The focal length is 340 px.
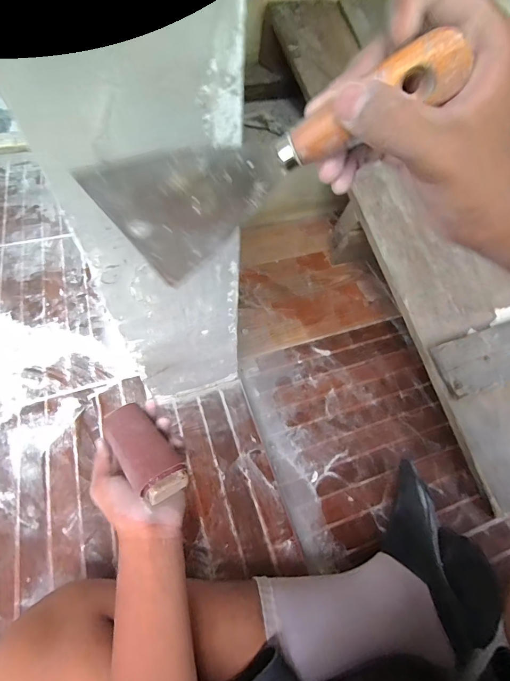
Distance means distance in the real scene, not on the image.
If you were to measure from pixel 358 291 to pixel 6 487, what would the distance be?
0.742m

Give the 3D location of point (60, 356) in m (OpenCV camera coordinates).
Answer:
(-0.349, 0.029, 0.616)

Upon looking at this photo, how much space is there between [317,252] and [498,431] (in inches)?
20.81

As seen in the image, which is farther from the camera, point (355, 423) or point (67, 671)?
point (355, 423)

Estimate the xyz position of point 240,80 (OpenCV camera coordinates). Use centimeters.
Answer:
(-1.0, -17.6, 23.2)

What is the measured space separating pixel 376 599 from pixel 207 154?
50.2 cm

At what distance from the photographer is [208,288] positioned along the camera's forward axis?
0.393 m

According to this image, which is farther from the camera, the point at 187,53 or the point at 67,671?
the point at 67,671

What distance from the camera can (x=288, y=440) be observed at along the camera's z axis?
23.32 inches

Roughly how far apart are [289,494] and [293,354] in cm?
26.1

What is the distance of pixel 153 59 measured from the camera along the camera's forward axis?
8.14 inches

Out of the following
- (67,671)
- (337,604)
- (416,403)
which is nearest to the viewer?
(67,671)

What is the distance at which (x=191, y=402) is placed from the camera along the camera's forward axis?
0.586 m

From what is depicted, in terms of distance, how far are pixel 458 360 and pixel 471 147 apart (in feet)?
1.691

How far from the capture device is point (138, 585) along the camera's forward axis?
0.979 feet

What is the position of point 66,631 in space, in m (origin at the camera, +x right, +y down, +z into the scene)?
(-0.178, 0.274, 0.323)

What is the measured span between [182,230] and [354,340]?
562 millimetres

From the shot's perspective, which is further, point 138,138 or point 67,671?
point 67,671

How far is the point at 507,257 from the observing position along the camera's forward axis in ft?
0.621

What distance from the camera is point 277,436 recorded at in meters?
0.596

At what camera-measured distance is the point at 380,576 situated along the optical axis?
0.427 m

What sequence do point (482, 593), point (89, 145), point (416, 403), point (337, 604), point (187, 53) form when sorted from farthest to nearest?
point (416, 403), point (482, 593), point (337, 604), point (89, 145), point (187, 53)

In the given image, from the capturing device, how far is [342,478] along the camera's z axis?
22.31 inches
